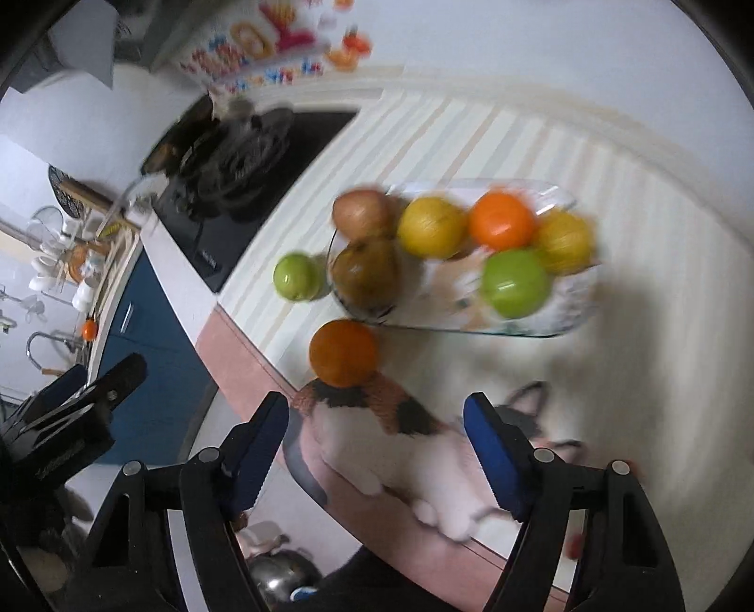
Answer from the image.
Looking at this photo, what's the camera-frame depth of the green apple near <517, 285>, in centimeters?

19.8 cm.

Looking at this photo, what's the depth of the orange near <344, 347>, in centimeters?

24.6 cm.

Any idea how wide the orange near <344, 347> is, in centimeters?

6.1 cm.

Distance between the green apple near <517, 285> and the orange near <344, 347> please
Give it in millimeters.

148 mm.

